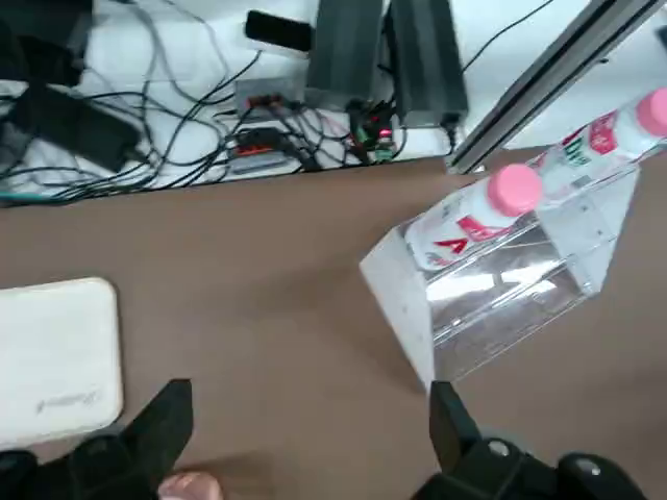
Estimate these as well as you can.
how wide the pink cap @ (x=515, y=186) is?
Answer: roughly 0.041 m
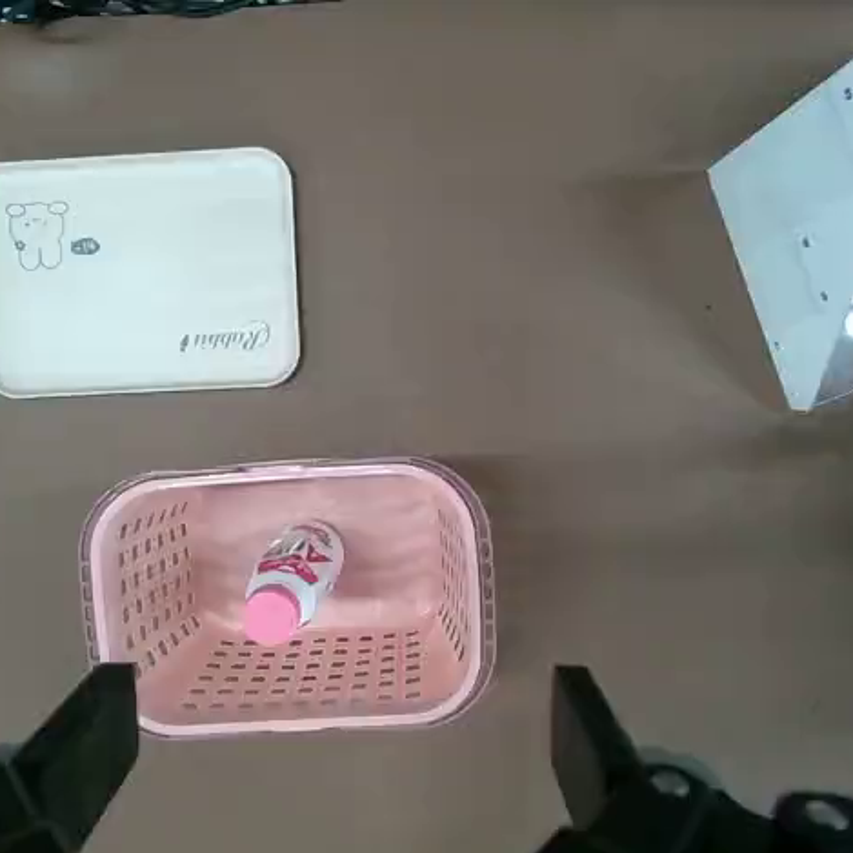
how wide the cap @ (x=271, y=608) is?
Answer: roughly 0.037 m
